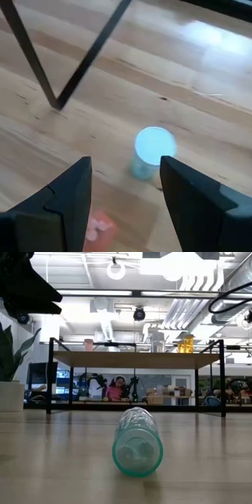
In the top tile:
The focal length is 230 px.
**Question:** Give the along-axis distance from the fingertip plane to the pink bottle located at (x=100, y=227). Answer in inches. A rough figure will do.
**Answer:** 2 in

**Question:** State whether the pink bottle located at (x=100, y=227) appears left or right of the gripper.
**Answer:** left

